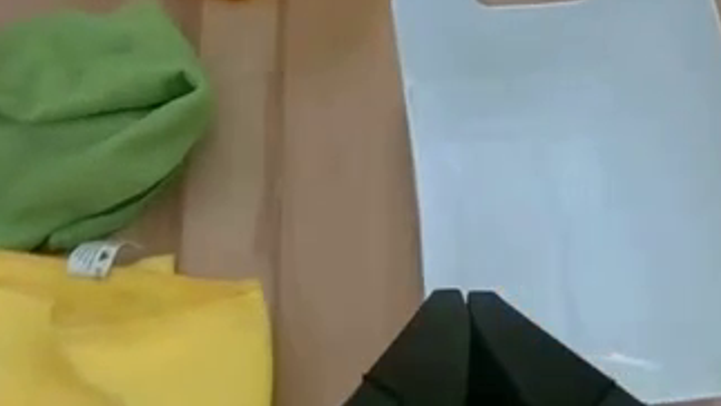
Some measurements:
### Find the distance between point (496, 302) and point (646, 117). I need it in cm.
approx. 28.9 cm

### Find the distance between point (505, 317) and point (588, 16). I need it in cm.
approx. 28.3 cm

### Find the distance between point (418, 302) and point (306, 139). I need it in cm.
approx. 10.2 cm

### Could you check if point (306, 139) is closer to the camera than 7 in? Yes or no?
no

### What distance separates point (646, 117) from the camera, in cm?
approx. 35.4 cm

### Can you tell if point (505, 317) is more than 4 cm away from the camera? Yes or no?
yes

